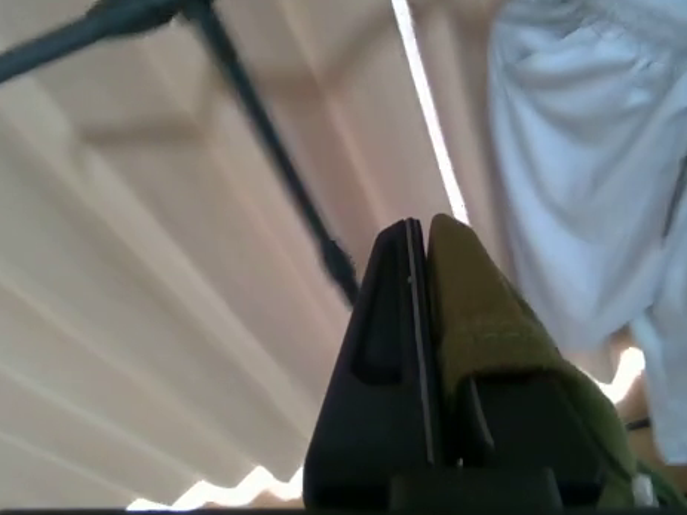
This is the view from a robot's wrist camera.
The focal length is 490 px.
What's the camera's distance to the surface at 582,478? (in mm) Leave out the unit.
67

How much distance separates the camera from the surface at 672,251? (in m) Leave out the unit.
0.489

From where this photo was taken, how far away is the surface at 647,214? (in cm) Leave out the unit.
49.2

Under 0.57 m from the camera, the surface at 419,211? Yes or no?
no

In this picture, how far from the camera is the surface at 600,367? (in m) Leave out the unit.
1.068

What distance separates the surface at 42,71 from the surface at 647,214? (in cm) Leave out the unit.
65.7

